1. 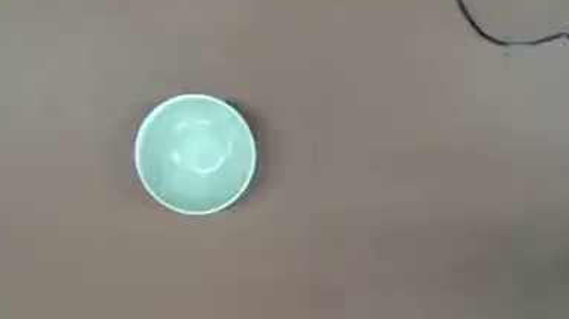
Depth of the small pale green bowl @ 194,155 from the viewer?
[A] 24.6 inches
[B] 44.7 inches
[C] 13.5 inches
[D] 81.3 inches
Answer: [A]
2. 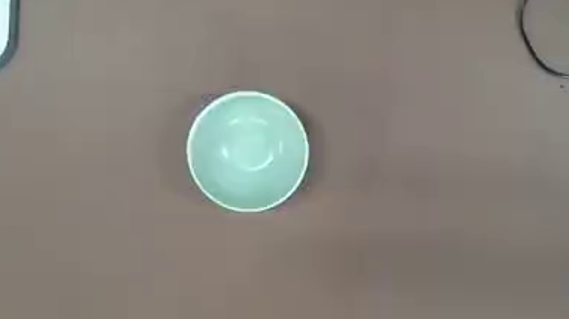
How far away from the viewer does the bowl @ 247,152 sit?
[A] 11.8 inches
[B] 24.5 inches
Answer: [B]
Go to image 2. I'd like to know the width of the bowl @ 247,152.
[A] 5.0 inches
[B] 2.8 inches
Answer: [A]
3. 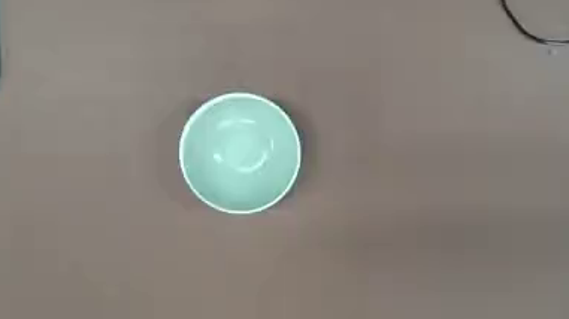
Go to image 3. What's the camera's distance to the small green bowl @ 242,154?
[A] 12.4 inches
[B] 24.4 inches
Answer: [B]
